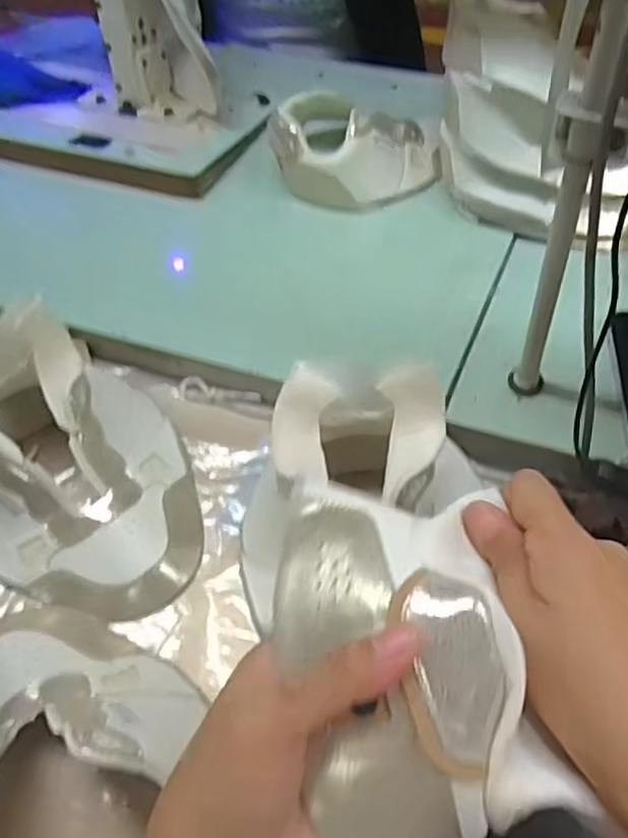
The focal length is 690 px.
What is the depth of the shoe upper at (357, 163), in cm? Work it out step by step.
Opposite edges: (270, 120), (437, 180)
Real size ≈ 18.5 cm
Apparent size = sqrt((437 - 270)^2 + (180 - 120)^2) = 177 px
Depth = focal length * real size / apparent size = 690 * 18.5 / 177 = 72.1 cm
